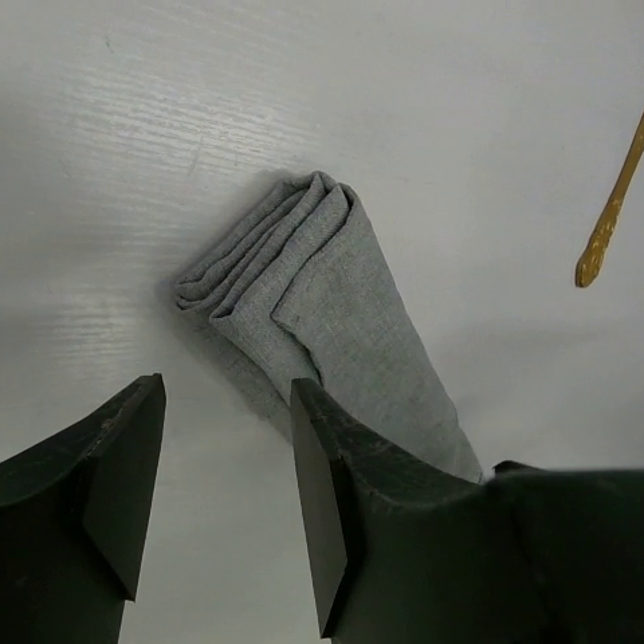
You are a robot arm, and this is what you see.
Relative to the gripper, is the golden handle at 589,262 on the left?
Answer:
nope
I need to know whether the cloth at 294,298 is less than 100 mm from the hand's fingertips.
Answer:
yep
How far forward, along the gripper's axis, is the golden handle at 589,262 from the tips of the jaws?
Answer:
19 cm
